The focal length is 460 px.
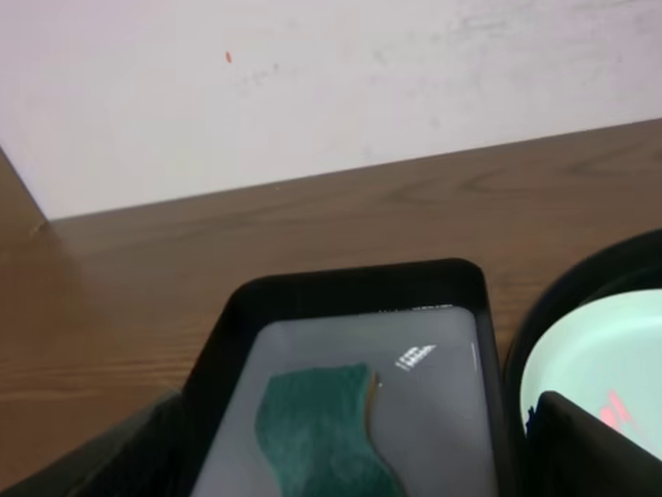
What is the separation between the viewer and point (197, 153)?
2.066 ft

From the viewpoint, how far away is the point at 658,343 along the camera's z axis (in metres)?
0.264

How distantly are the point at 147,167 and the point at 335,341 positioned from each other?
17.18 inches

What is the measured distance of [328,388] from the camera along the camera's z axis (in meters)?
0.268

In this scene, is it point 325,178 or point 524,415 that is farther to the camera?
point 325,178

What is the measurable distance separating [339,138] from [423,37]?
0.156 meters

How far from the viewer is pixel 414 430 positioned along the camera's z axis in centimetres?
26.5

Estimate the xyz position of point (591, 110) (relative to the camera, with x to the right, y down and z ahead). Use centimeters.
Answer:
(31.6, -16.7, 53.7)

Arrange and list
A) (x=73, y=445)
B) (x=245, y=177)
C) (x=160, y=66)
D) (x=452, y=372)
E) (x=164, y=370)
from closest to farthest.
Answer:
1. (x=452, y=372)
2. (x=73, y=445)
3. (x=164, y=370)
4. (x=160, y=66)
5. (x=245, y=177)

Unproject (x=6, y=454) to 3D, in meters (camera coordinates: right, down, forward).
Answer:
(-0.225, 0.143, 0.333)

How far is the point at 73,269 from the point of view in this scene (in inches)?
22.01

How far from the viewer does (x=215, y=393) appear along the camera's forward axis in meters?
0.319

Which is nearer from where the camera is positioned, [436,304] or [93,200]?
[436,304]

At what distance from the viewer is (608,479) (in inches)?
2.80

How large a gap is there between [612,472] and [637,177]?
46.0 centimetres

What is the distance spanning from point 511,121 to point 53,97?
580 millimetres

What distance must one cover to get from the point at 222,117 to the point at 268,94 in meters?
0.068

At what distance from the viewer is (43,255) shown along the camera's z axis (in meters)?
0.616

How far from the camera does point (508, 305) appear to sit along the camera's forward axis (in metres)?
0.334

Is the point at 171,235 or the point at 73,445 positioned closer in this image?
the point at 73,445

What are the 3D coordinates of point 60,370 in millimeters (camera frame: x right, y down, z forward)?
(-226, 103, 400)

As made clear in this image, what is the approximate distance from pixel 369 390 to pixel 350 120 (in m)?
0.392

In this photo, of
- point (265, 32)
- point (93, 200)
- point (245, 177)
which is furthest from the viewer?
point (93, 200)
